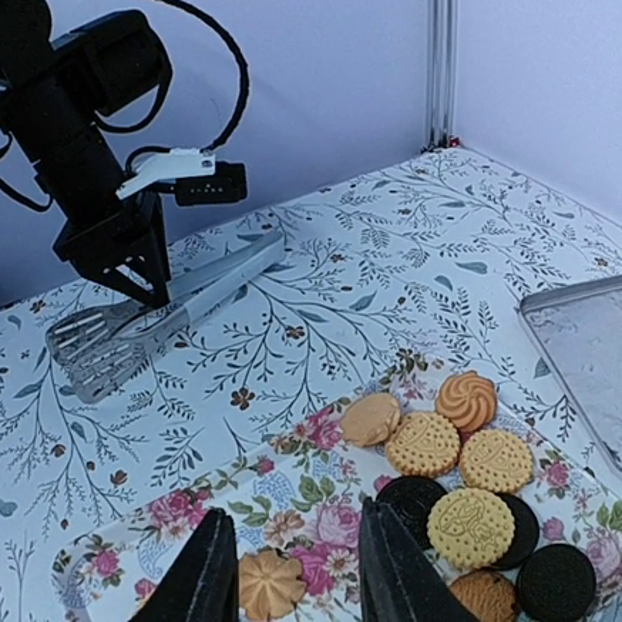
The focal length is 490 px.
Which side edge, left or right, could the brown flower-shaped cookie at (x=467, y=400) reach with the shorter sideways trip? right
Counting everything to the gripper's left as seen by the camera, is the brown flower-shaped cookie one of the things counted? no
